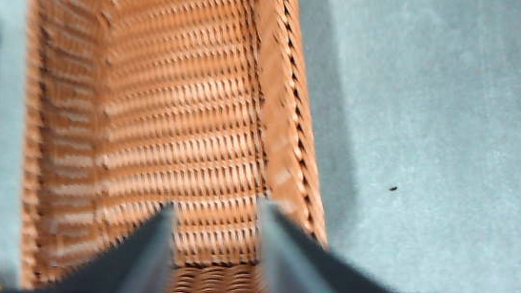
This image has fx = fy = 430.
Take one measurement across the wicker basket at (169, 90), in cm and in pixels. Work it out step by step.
Actual size ≈ 18.8 cm
Opposite edges: (27, 120), (310, 120)
Size in the image = 310 - 27 = 283 px
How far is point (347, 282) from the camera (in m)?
0.084
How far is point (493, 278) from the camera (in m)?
0.265
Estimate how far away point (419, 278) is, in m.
0.275
